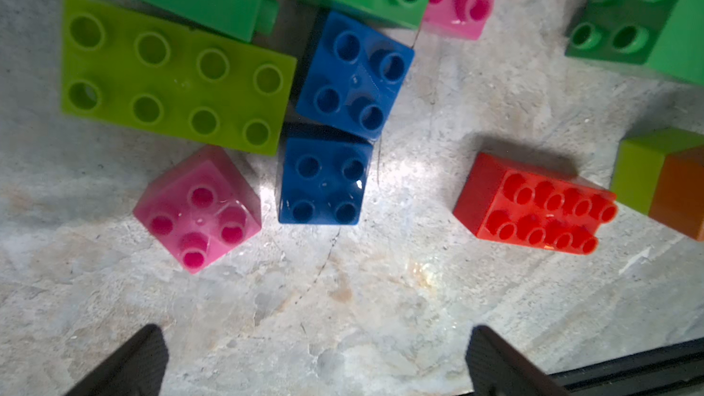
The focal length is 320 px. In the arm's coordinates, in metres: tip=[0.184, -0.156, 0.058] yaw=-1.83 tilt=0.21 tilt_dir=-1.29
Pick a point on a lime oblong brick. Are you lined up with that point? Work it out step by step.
Lime oblong brick: at (643, 152)
Spot straight below the gripper: (295, 230)
Error right in the image ≈ 0.167 m
Error up in the image ≈ 0.027 m
Image right, in the arm's axes = (cos(yaw), sin(yaw)) = (cos(-1.83), sin(-1.83)) = (-0.256, -0.967)
Image up, in the arm's axes = (-sin(yaw), cos(yaw)) = (0.967, -0.256)
Move = error right × image right + error up × image up = 0.167 × (-0.256, -0.967) + 0.027 × (0.967, -0.256) = (-0.017, -0.168) m
Goal = tip + move = (0.184, -0.156) + (-0.017, -0.168) = (0.167, -0.324) m
Length of the move = √((-0.017)² + (-0.168)²) = 0.169 m
Lined up (within 0.02 m)? 0.169 ≥ 0.02, so no
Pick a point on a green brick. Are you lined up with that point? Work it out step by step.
Green brick: at (155, 75)
Spot straight below the gripper: (295, 230)
Error right in the image ≈ -0.041 m
Error up in the image ≈ 0.068 m
Image right, in the arm's axes = (cos(yaw), sin(yaw)) = (cos(-1.83), sin(-1.83)) = (-0.256, -0.967)
Image up, in the arm's axes = (-sin(yaw), cos(yaw)) = (0.967, -0.256)
Move = error right × image right + error up × image up = -0.041 × (-0.256, -0.967) + 0.068 × (0.967, -0.256) = (0.076, 0.022) m
Goal = tip + move = (0.184, -0.156) + (0.076, 0.022) = (0.260, -0.134) m
Length of the move = √(0.076² + 0.022²) = 0.079 m
Lined up (within 0.02 m)? 0.079 ≥ 0.02, so no
